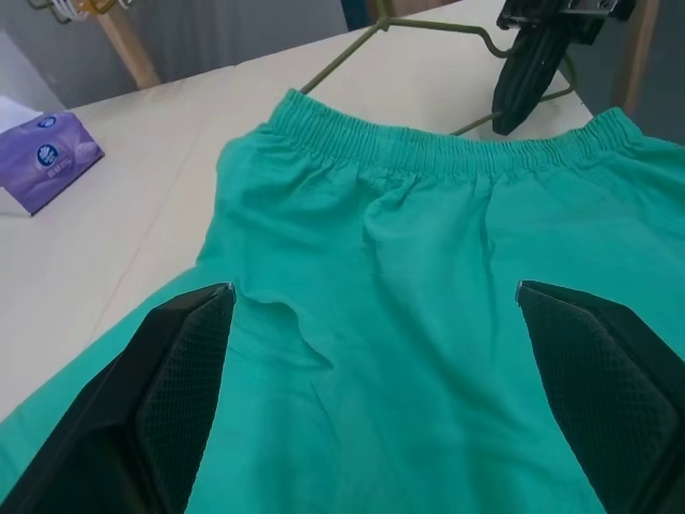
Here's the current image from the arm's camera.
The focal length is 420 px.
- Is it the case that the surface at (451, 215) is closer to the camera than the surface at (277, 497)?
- No
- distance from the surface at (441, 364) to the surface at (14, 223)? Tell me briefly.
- Somewhere around 51.1 cm.
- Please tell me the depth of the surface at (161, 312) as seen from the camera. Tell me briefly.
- 7.9 cm or so.
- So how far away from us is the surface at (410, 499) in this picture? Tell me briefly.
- It's roughly 15.8 cm from the lens.
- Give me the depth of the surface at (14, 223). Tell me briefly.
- Roughly 47.1 cm.
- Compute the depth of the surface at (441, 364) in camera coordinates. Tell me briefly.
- It's 18.6 cm away.
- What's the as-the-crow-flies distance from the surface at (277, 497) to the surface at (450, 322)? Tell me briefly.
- Estimated: 10.6 cm.
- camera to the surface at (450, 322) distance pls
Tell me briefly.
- 19.6 cm or so.
